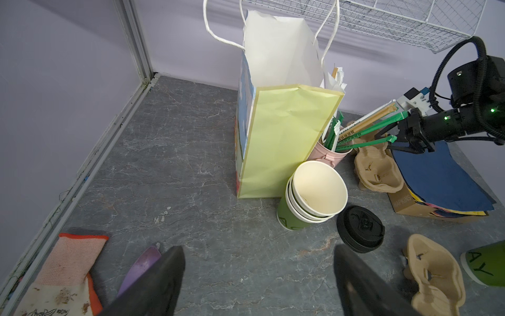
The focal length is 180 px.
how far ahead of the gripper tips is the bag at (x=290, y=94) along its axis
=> 5.9in
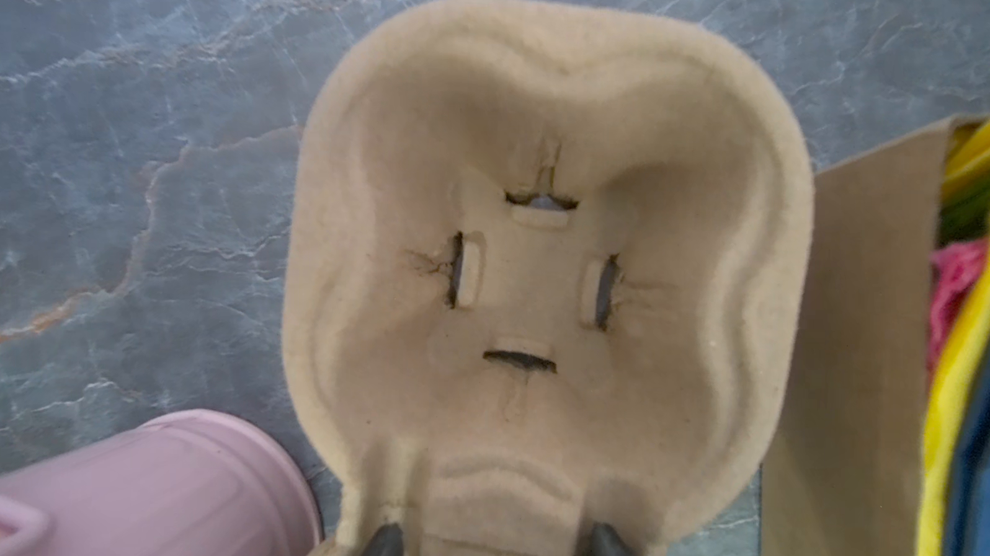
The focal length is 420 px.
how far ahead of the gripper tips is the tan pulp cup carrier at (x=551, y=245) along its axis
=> 2.5in
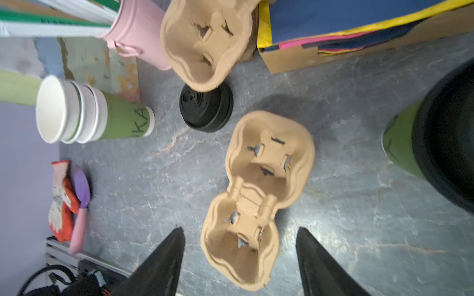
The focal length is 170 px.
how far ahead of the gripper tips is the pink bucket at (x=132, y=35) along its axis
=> 9.1in
